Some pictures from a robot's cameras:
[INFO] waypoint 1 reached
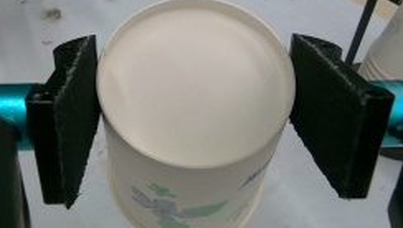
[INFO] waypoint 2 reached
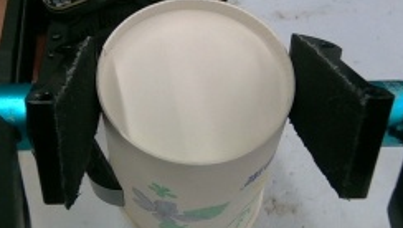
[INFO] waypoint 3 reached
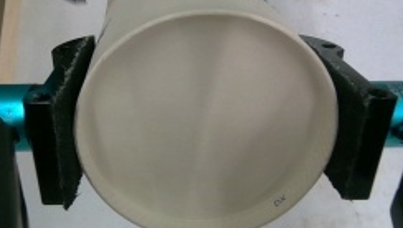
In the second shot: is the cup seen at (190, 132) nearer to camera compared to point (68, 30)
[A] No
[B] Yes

B

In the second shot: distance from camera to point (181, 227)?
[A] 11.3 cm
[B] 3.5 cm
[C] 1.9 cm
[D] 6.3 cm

A

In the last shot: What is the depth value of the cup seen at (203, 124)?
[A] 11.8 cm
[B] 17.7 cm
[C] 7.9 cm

C

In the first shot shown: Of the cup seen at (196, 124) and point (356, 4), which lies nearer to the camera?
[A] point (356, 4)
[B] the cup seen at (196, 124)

B

